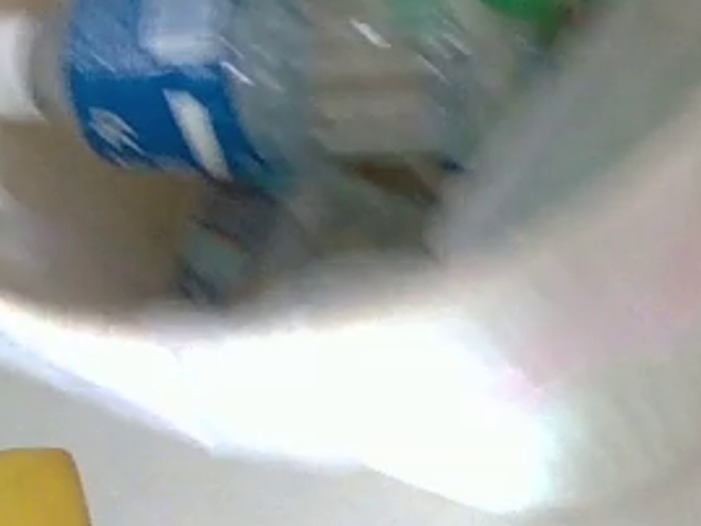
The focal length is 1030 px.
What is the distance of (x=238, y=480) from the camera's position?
1.683 ft

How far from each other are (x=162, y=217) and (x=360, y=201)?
96 mm

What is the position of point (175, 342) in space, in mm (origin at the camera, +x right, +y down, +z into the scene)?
(-31, 14, 197)

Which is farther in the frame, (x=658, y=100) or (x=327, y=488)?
(x=327, y=488)

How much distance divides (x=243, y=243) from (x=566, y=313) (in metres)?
0.12

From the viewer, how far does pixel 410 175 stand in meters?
0.27

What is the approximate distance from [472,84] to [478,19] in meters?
0.02

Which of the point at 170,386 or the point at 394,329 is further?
the point at 170,386

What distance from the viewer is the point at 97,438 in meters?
0.55

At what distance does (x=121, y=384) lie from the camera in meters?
0.22

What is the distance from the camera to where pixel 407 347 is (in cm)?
19.1

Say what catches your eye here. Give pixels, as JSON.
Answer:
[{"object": "bin", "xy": [634, 345]}]

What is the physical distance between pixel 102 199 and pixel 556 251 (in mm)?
182

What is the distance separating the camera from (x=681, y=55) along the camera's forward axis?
0.18 m

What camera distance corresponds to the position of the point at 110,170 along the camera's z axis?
12.95 inches

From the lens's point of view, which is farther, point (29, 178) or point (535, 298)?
point (29, 178)

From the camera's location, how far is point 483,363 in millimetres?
195

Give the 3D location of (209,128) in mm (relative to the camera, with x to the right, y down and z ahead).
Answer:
(-35, -35, 269)
